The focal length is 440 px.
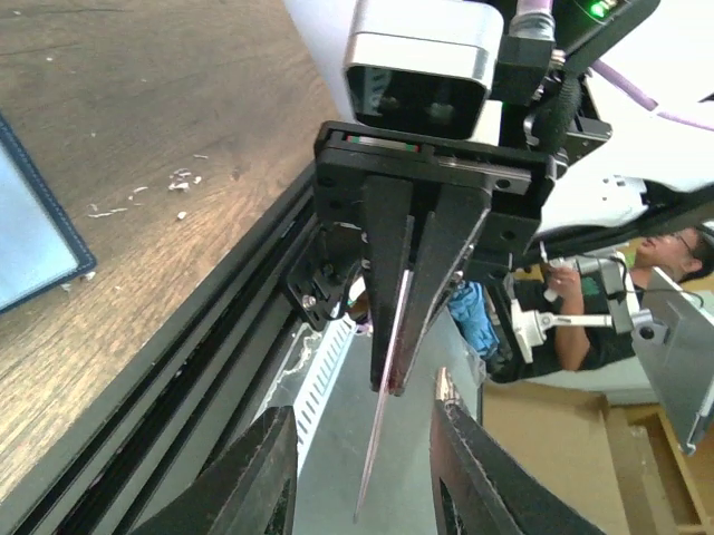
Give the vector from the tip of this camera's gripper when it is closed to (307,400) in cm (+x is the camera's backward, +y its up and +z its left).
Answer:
(-30.6, -8.4, 5.0)

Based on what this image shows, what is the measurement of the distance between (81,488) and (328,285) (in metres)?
0.284

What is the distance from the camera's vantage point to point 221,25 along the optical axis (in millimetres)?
447

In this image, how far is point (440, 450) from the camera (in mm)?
89

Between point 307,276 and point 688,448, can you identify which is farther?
point 688,448

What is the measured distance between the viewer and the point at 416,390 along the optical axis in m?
0.629

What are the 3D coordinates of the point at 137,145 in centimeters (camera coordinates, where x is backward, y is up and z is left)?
(-31.4, 9.1, 16.2)

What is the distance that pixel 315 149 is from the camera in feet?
0.610

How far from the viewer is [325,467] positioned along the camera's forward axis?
398 mm

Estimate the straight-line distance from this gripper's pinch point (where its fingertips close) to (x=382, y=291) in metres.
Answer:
0.072

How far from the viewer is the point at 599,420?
9.866 ft

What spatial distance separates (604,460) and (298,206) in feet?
10.411

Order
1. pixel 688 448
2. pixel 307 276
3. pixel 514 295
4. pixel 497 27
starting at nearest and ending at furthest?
pixel 497 27 → pixel 307 276 → pixel 688 448 → pixel 514 295

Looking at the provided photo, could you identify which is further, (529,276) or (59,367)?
(529,276)

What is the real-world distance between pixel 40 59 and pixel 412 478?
54.6 centimetres

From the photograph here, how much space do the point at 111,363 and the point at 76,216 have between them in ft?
0.296

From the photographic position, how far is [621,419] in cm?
304.0

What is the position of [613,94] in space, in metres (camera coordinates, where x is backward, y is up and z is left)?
(-0.293, 0.120, -0.170)

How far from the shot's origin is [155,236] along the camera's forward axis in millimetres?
306

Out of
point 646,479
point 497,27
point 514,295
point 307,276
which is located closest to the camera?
point 497,27

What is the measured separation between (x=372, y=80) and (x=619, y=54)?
51.6cm

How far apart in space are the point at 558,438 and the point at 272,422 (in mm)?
3386

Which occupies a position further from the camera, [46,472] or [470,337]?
[470,337]

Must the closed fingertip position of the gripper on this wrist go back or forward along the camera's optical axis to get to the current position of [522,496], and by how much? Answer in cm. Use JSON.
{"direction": "back", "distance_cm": 3.8}

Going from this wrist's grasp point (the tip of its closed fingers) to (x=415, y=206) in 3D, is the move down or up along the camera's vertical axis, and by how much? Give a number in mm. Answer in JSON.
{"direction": "up", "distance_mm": 60}

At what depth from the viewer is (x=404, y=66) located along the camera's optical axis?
11.9 cm

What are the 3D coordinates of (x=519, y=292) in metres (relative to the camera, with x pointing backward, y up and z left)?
(-1.546, -0.075, -0.559)
